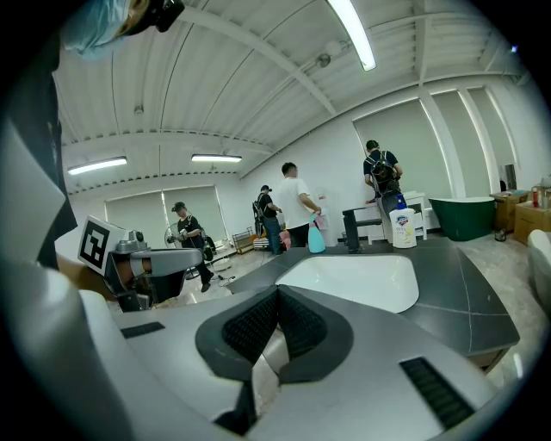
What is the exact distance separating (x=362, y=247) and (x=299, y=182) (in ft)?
3.716

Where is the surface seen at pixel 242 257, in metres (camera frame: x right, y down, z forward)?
(-1.010, 1.090, 3.636)

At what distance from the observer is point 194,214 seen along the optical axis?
372.3 cm

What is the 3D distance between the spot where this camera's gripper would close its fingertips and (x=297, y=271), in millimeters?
484

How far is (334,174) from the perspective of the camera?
265.5 cm

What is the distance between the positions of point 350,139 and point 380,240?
211.1 centimetres

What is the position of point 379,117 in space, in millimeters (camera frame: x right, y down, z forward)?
(2051, -2070, 1787)

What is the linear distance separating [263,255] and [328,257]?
3059mm

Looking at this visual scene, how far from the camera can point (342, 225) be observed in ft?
9.016

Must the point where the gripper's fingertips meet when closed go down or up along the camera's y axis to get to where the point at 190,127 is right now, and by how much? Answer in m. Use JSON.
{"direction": "up", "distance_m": 1.739}

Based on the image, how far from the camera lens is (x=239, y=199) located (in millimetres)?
4727

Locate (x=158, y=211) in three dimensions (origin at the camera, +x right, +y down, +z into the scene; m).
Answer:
(-3.467, -0.268, 3.037)

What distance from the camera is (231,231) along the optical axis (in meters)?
4.461

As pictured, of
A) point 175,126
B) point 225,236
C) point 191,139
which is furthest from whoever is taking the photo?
point 225,236

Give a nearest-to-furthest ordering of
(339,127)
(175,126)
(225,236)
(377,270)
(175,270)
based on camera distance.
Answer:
1. (175,270)
2. (377,270)
3. (175,126)
4. (339,127)
5. (225,236)

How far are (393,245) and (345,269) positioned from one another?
0.731 ft

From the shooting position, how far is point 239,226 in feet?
15.360

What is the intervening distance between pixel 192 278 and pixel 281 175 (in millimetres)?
3590

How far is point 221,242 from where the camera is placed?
13.841 feet

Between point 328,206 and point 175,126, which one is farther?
point 328,206

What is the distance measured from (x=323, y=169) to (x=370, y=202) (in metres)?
1.286

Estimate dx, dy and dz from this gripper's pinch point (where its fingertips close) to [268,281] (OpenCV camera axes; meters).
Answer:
(-0.029, 0.191, 0.388)

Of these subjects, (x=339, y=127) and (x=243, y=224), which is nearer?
(x=339, y=127)

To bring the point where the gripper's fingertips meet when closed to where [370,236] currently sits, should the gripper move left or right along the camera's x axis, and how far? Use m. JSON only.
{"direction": "right", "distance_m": 1.651}

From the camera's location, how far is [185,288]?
7.205 feet

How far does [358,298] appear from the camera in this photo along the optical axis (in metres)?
0.283

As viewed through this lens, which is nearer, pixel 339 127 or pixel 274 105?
pixel 274 105
